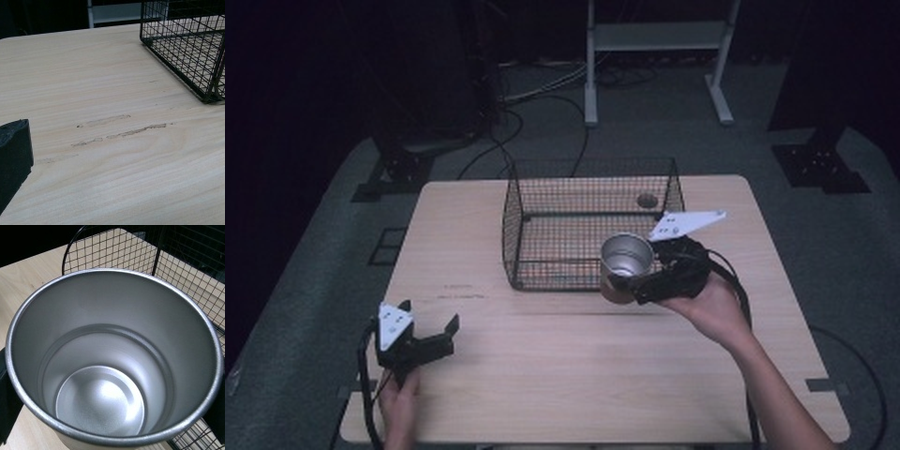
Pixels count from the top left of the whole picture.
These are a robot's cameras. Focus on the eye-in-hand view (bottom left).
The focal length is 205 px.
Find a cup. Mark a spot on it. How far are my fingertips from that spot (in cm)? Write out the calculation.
Where the fingertips would meet: at (101, 349), depth ≈ 11.2 cm
Cup: at (112, 361), depth ≈ 12.8 cm
Ahead = object depth - fingertip depth = 12.8 - 11.2 = 1.6 cm
Right of the fingertips ≈ 0.8 cm
Down from the fingertips ≈ 0.9 cm
Distance = √(ahead² + right² + down²) = √(1.6² + 0.8² + 0.9²) = 2.0 cm
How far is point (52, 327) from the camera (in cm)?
9.4
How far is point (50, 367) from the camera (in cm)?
10.6
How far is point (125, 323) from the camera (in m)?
0.10
